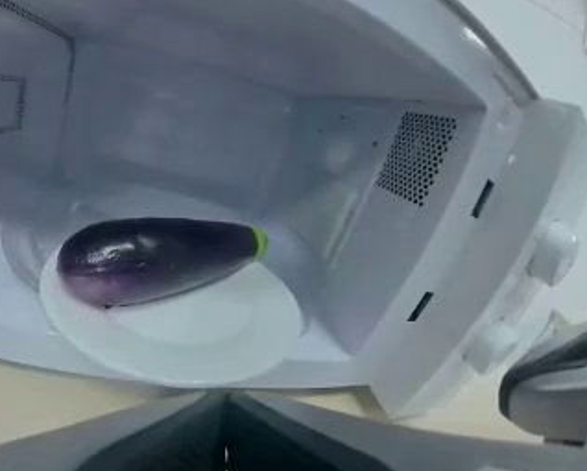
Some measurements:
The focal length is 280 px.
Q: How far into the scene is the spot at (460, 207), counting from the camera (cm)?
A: 16.1 cm
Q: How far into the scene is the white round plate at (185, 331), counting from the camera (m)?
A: 0.133 m
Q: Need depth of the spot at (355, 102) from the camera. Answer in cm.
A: 25.1 cm
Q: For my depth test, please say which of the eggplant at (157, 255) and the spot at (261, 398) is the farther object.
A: the eggplant at (157, 255)
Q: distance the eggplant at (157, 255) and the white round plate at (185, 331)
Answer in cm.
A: 4.3 cm
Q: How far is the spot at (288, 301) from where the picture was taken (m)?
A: 0.181 m
